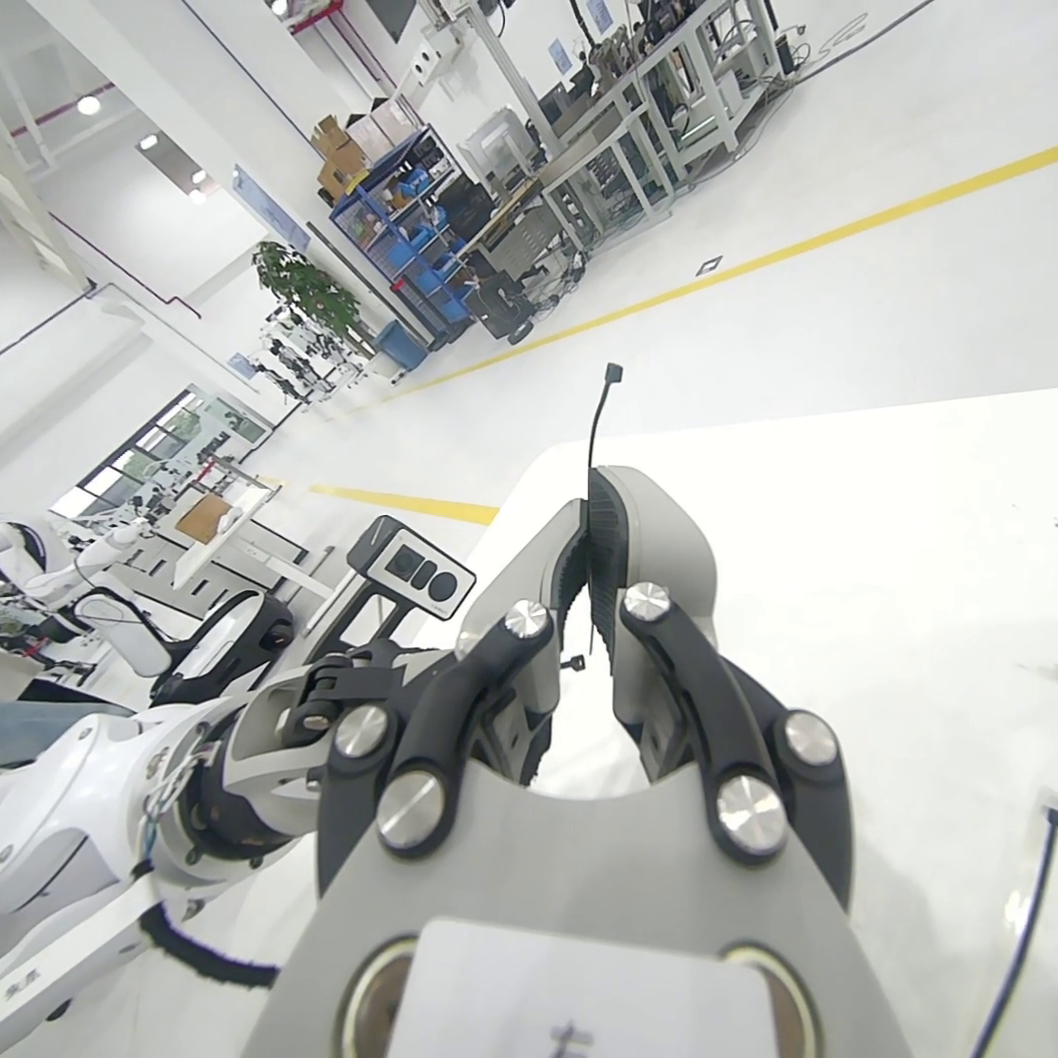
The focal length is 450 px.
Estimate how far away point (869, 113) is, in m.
2.296
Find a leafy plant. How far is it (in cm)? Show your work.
Pixel: (287, 274)
Opposite edges: (288, 307), (319, 268)
Span in pixels = sqrt((319 - 288)^2 + (307 - 268)^2) = 50 px
Real span ≈ 54.7 cm
Distance from the camera = focal length * real span / span in pixels = 450 * 54.7 / 50 = 492.3 cm
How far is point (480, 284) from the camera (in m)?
3.728
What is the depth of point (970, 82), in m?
1.903
